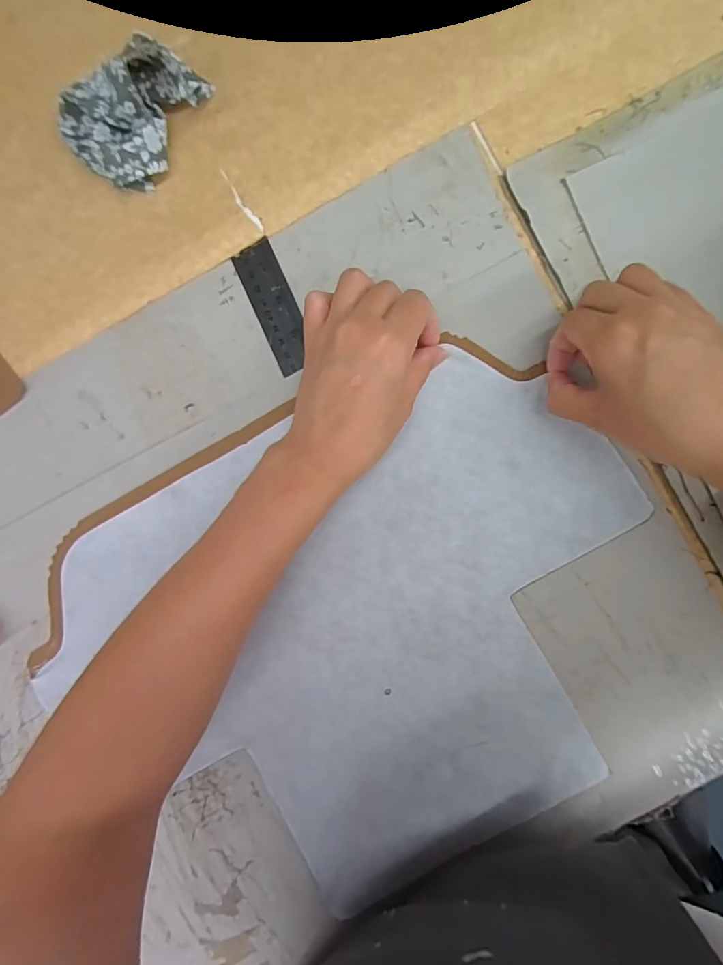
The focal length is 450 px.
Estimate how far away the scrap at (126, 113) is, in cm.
28.0
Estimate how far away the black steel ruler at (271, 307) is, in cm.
30.6
